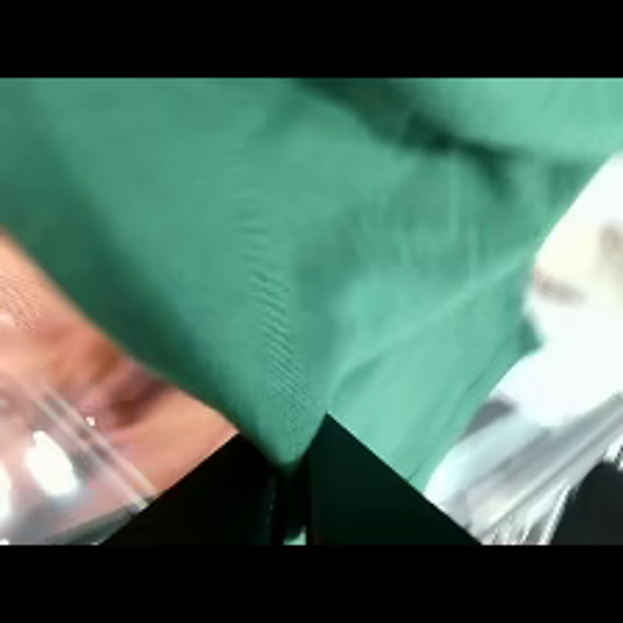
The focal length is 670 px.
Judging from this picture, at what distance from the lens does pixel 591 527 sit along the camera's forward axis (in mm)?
543

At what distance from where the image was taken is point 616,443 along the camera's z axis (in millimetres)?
602

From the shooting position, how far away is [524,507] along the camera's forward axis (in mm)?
477

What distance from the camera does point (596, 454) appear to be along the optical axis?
56.8 centimetres

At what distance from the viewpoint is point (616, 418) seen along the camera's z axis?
0.635 metres

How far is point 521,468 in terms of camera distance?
1.588ft
